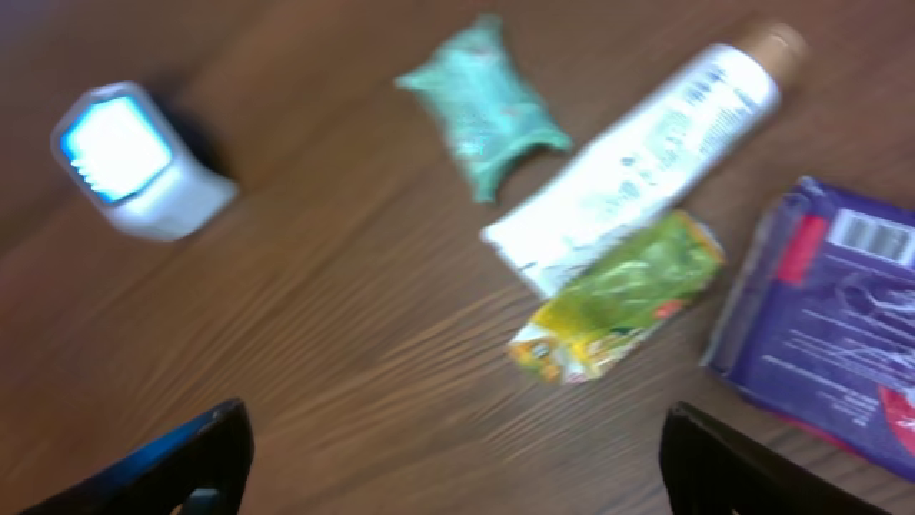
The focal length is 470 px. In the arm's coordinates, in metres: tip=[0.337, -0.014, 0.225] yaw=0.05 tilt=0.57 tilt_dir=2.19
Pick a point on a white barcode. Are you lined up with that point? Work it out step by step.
White barcode: pixel (862, 233)
Going straight down, the gripper lands at: (563, 327)
Error right in the picture ≈ 0.147 m
Error up in the picture ≈ 0.053 m
Picture right, in the arm's axes = (cos(yaw), sin(yaw)) = (cos(0.05), sin(0.05)) = (0.999, 0.050)
Picture up, in the arm's axes = (-sin(yaw), cos(yaw)) = (-0.050, 0.999)
Move = error right × picture right + error up × picture up = 0.147 × (0.999, 0.050) + 0.053 × (-0.050, 0.999) = (0.144, 0.060) m
Goal = tip + move = (0.337, -0.014) + (0.144, 0.060) = (0.481, 0.046) m
Distance to move = √(0.144² + 0.060²) = 0.156 m
Lined up (within 0.02 m)? 0.156 ≥ 0.02, so no
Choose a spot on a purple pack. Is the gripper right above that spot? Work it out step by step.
Purple pack: pixel (811, 349)
Going straight down, the gripper lands at: (563, 327)
Error right in the picture ≈ 0.123 m
Error up in the picture ≈ -0.004 m
Picture right, in the arm's axes = (cos(yaw), sin(yaw)) = (cos(0.05), sin(0.05)) = (0.999, 0.050)
Picture up, in the arm's axes = (-sin(yaw), cos(yaw)) = (-0.050, 0.999)
Move = error right × picture right + error up × picture up = 0.123 × (0.999, 0.050) + (-0.004) × (-0.050, 0.999) = (0.123, 0.002) m
Goal = tip + move = (0.337, -0.014) + (0.123, 0.002) = (0.460, -0.012) m
Distance to move = √(0.123² + 0.002²) = 0.123 m
Lined up (within 0.02 m)? 0.123 ≥ 0.02, so no
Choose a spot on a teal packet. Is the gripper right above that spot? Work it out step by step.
Teal packet: pixel (488, 109)
Going straight down, the gripper lands at: (563, 327)
Error right in the picture ≈ -0.056 m
Error up in the picture ≈ 0.155 m
Picture right, in the arm's axes = (cos(yaw), sin(yaw)) = (cos(0.05), sin(0.05)) = (0.999, 0.050)
Picture up, in the arm's axes = (-sin(yaw), cos(yaw)) = (-0.050, 0.999)
Move = error right × picture right + error up × picture up = -0.056 × (0.999, 0.050) + 0.155 × (-0.050, 0.999) = (-0.064, 0.152) m
Goal = tip + move = (0.337, -0.014) + (-0.064, 0.152) = (0.273, 0.138) m
Distance to move = √((-0.064)² + 0.152²) = 0.165 m
Lined up (within 0.02 m)? 0.165 ≥ 0.02, so no
